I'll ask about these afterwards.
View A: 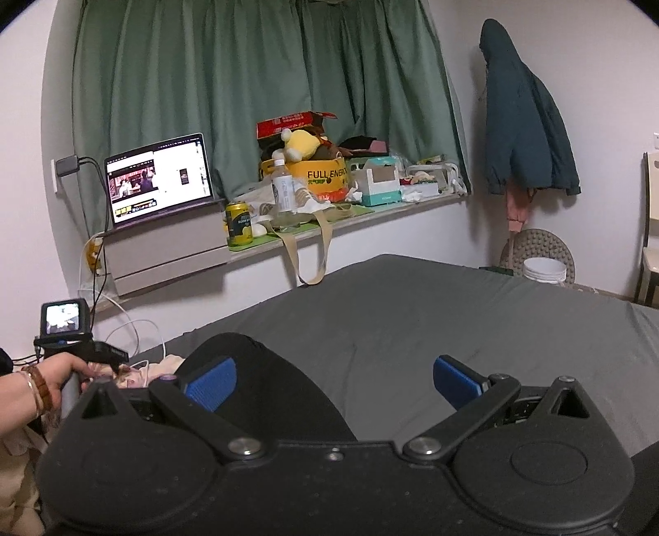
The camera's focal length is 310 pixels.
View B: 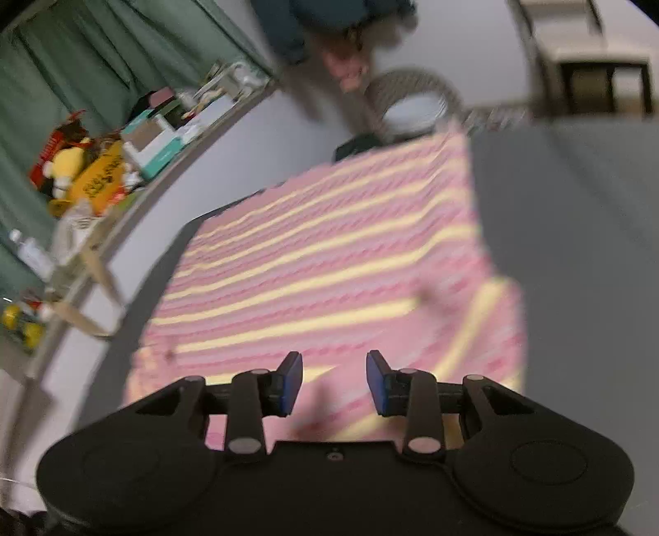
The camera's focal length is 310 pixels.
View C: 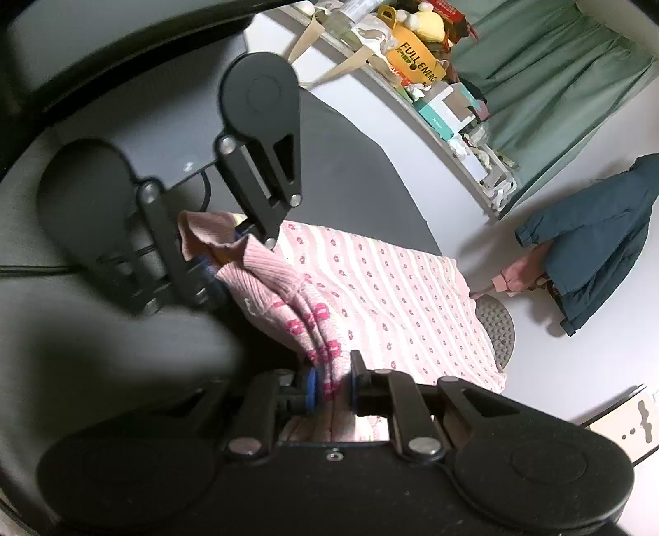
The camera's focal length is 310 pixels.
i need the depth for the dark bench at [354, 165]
1.8 feet
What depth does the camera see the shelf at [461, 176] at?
3.4 feet
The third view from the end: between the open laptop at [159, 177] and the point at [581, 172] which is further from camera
the point at [581, 172]
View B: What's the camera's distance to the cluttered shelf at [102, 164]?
2.6 feet
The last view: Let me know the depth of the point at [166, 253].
0.3 feet
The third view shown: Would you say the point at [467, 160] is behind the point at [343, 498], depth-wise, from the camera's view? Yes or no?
yes
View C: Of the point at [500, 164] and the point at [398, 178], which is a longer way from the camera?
the point at [500, 164]
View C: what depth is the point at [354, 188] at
1.6 feet
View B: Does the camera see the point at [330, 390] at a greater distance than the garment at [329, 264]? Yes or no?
no
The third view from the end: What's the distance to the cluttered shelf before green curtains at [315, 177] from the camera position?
4.1 feet
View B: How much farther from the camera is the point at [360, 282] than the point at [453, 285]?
0.2 feet
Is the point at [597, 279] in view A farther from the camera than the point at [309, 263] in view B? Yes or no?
yes
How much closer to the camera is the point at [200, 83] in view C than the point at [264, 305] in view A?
2.3 feet
